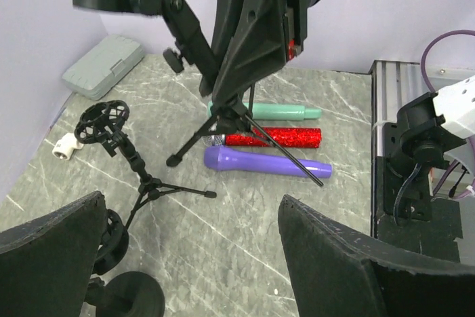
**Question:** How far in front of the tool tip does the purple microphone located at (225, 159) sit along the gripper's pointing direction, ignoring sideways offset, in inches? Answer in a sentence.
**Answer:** Depth-wise, along the approach, the purple microphone located at (225, 159) lies in front of the fingers by 10.8 in.

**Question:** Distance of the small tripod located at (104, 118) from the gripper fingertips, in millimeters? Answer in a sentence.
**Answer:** Right now, the small tripod located at (104, 118) is 341 mm from the gripper tips.

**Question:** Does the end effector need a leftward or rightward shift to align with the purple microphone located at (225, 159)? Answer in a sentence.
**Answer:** In this image, the purple microphone located at (225, 159) sits on the gripper's right.

